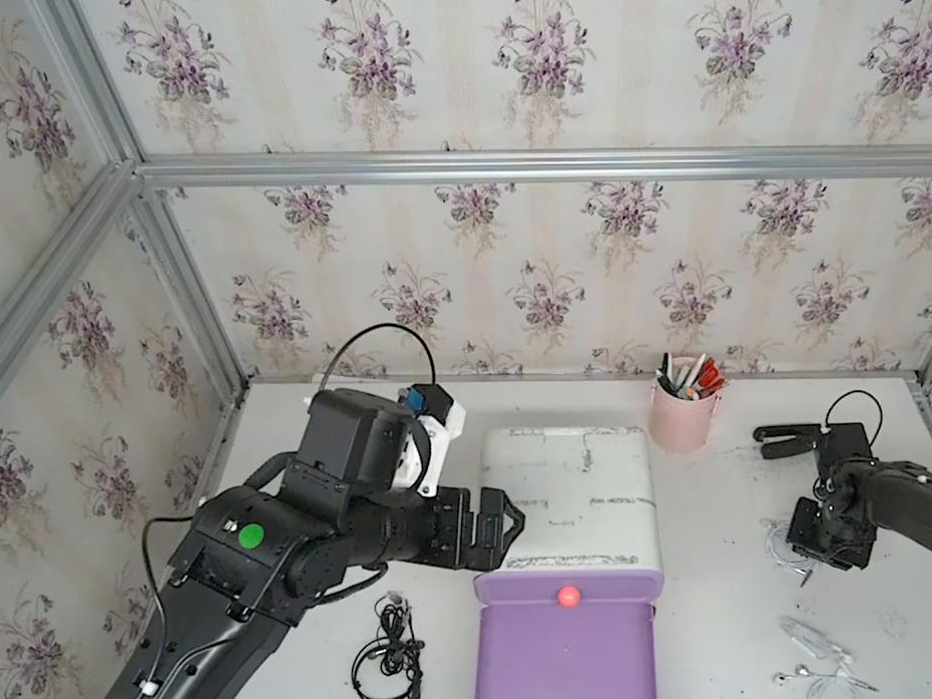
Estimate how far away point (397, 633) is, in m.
0.93
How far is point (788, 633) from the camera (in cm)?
93.7
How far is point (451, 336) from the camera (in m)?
1.21
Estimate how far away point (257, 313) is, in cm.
116.4
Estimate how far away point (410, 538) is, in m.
0.56
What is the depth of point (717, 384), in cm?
105.8
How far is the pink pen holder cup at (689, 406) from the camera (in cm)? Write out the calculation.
True size ≈ 14.5 cm
Opposite edges: (689, 358), (689, 453)
Apparent size = 453 - 358 = 95 px
Focal length ≈ 730 px
Distance = focal length × true size / apparent size = 730 × 14.5 / 95 = 111.4 cm
